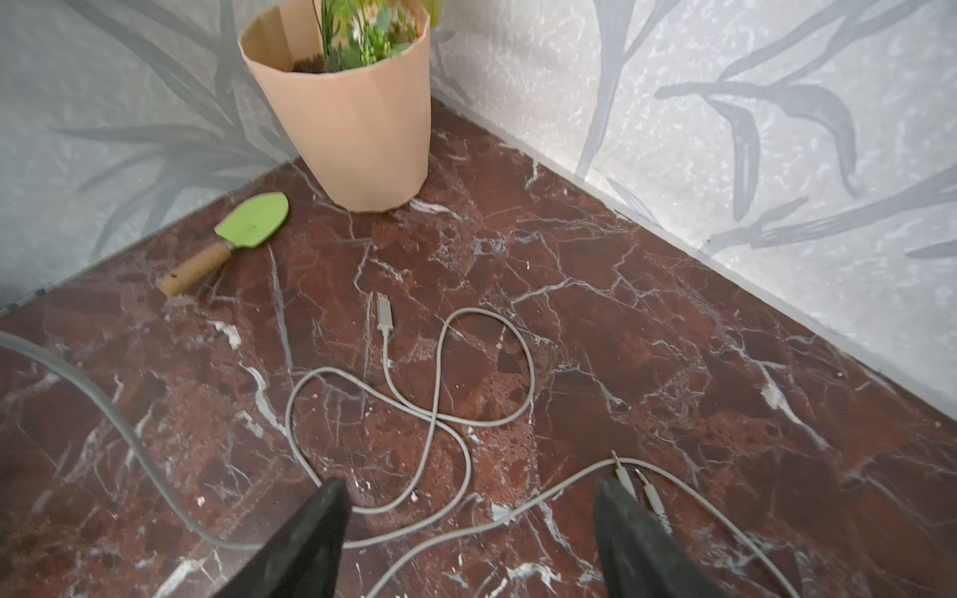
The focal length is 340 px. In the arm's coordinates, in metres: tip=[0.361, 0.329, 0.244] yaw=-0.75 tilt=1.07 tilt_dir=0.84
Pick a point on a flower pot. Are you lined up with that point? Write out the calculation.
Flower pot: pixel (354, 117)
Spot straight below the gripper: (471, 532)
Gap right in the picture ≈ -0.112 m
Gap up in the picture ≈ 0.327 m
Picture right, in the arm's axes = (cos(yaw), sin(yaw)) = (cos(-0.75), sin(-0.75)) = (0.732, -0.682)
Picture up, in the arm's axes = (-sin(yaw), cos(yaw)) = (0.682, 0.732)
Move = gap right × picture right + gap up × picture up = -0.112 × (0.732, -0.682) + 0.327 × (0.682, 0.732) = (0.141, 0.316) m
Target = tip + move = (0.361, 0.329) + (0.141, 0.316) = (0.502, 0.645) m
Distance to move = √(0.141² + 0.316²) = 0.346 m
Lined up (within 0.02 m)? 0.346 ≥ 0.02, so no
